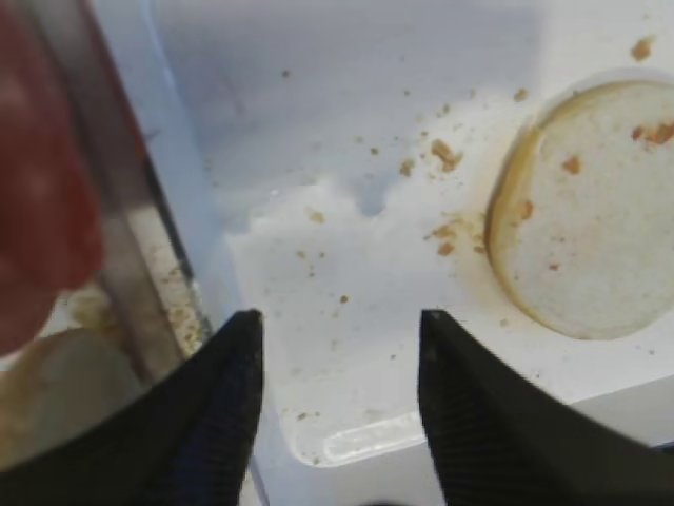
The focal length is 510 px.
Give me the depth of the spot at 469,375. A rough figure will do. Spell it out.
Nine centimetres
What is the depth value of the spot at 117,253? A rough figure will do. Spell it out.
Sixteen centimetres
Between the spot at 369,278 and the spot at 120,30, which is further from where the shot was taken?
The spot at 369,278
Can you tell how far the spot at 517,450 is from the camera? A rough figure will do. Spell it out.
Six centimetres
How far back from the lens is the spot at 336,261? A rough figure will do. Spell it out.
Eighteen centimetres
